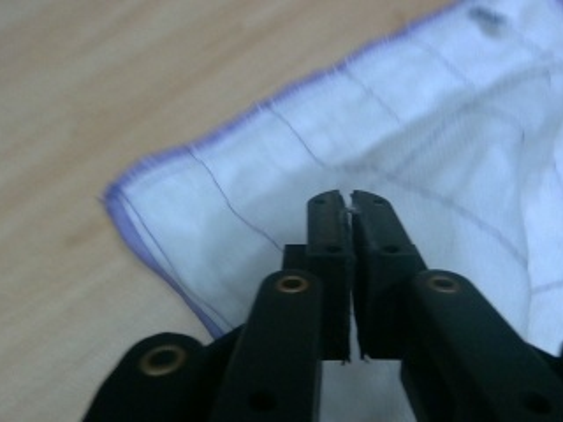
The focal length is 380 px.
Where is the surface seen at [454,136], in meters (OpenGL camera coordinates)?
(0.081, 0.035, -0.171)

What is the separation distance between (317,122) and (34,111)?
0.15 meters

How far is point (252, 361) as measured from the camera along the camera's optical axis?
0.06m

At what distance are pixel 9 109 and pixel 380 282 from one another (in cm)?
22.4

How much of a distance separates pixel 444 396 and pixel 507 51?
20.7 cm

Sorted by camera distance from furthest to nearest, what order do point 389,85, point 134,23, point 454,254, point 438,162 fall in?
point 134,23
point 389,85
point 438,162
point 454,254

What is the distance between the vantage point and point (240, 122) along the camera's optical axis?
193 mm

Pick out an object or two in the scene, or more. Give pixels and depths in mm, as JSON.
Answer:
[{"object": "cloth", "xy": [481, 150], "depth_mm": 165}]

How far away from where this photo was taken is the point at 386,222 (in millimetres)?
91

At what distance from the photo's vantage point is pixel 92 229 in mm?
173

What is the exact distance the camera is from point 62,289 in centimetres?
16.1

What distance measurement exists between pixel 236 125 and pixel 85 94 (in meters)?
0.09

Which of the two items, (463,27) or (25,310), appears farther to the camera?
(463,27)

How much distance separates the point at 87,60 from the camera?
22.6 centimetres

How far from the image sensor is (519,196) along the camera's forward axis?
15.7cm

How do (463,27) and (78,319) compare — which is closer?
(78,319)

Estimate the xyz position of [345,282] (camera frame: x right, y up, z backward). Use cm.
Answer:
(1.4, -1.5, -8.0)

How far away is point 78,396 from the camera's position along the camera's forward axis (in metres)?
0.14
